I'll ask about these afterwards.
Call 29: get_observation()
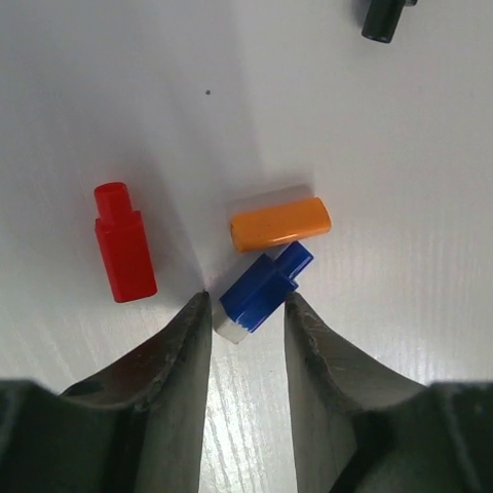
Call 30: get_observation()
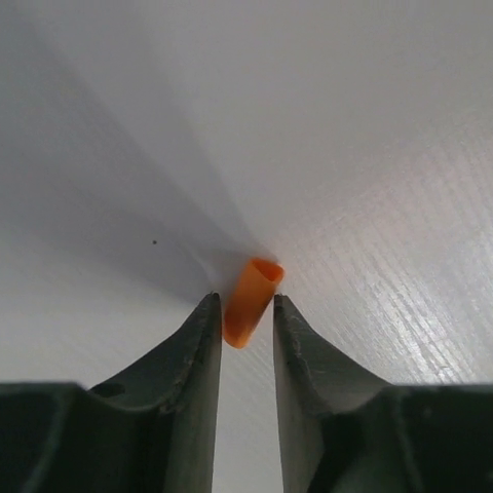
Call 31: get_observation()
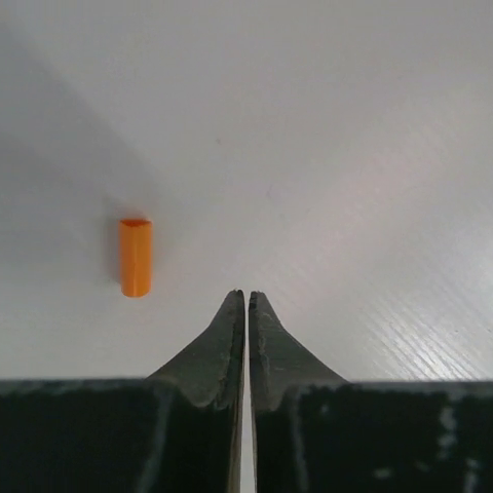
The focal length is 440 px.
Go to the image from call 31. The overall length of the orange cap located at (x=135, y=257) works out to 33 mm.
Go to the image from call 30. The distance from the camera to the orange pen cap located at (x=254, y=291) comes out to 143 mm.
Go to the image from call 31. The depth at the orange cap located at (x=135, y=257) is 177 mm.
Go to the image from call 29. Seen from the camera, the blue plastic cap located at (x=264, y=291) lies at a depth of 145 mm.
